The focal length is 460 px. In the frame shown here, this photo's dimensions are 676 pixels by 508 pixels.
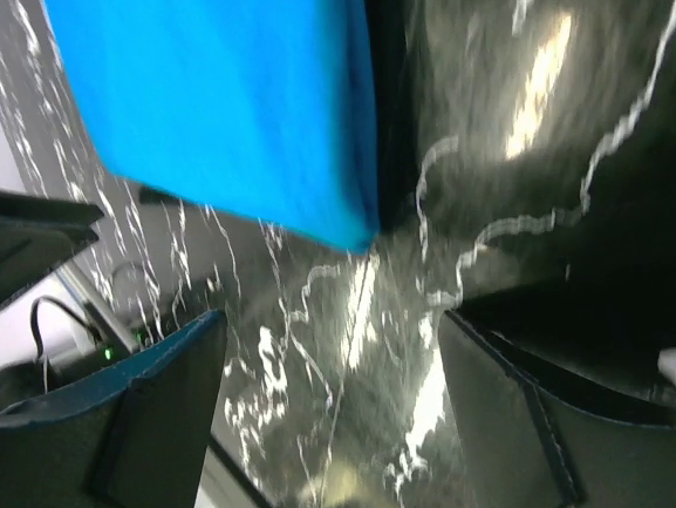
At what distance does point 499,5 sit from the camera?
4.05 inches

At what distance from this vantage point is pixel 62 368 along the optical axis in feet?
1.714

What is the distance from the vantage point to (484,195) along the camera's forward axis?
0.124 m

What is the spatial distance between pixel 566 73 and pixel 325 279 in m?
0.119

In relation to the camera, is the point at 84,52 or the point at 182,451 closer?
the point at 182,451

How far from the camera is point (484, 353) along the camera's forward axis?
0.105 metres

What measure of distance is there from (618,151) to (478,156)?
0.033 m

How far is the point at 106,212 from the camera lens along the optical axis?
1.265 feet

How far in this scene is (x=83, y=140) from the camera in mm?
355

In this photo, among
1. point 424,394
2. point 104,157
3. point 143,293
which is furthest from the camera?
point 143,293

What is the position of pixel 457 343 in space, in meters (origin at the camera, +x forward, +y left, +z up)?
(0.129, -0.034, -0.025)

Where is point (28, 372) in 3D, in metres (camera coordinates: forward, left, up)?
(0.489, 0.335, -0.128)

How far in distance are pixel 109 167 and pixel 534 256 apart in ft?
0.850

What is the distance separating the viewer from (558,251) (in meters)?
0.115

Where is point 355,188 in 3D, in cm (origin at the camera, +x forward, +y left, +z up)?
(13.1, -0.5, 1.9)

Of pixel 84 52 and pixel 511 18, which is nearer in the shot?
pixel 511 18

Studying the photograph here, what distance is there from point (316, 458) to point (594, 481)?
0.768 ft

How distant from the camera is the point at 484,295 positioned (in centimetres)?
13.6

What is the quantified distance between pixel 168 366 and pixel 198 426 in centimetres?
3.0

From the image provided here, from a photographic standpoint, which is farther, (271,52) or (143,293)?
(143,293)

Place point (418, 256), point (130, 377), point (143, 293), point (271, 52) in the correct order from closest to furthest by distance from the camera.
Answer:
point (130, 377), point (271, 52), point (418, 256), point (143, 293)

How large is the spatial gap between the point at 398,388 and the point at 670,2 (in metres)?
0.148

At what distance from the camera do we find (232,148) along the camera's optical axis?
0.163 m
